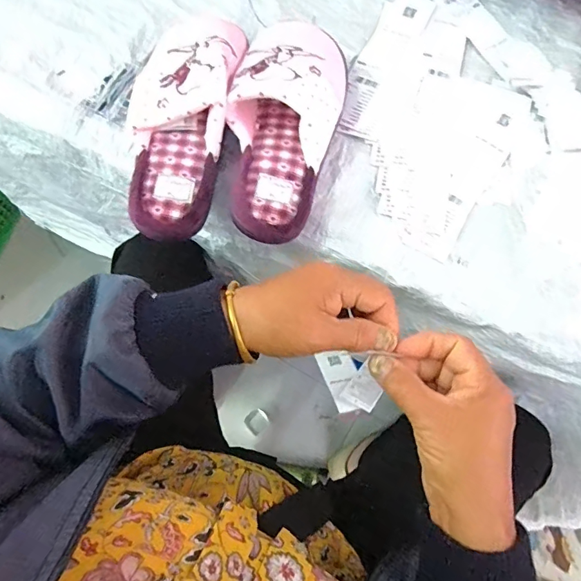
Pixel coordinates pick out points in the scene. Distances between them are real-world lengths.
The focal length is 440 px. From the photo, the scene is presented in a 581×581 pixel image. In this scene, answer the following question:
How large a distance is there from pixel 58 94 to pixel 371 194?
343 mm

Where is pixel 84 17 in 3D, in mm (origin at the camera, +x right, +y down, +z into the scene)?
(-232, -308, 497)

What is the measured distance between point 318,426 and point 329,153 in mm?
591

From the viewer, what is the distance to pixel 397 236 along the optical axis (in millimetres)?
421

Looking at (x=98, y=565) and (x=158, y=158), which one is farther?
(x=158, y=158)

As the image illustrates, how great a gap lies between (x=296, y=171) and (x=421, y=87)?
0.592 feet

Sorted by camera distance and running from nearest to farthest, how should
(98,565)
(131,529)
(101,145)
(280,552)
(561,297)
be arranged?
(98,565), (131,529), (280,552), (561,297), (101,145)

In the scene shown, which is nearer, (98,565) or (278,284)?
(98,565)

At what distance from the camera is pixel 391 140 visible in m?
0.451

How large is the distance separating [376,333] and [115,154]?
32.8 centimetres

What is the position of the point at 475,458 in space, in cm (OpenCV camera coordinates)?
(11.6, 10.6, 27.7)

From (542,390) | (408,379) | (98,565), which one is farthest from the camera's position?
(542,390)

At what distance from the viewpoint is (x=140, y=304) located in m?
0.310

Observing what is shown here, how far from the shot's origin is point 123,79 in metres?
0.472

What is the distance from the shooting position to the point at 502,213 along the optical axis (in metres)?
0.426

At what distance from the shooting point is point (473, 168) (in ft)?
1.449

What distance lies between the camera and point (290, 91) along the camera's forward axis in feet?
1.262

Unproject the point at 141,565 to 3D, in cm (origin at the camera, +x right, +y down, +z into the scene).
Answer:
(-7.2, 13.3, 21.4)

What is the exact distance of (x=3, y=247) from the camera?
966 millimetres

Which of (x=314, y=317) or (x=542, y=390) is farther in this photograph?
(x=542, y=390)

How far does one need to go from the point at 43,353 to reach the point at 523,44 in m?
0.558

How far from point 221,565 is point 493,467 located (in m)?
0.174

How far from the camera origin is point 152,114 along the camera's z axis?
412 millimetres
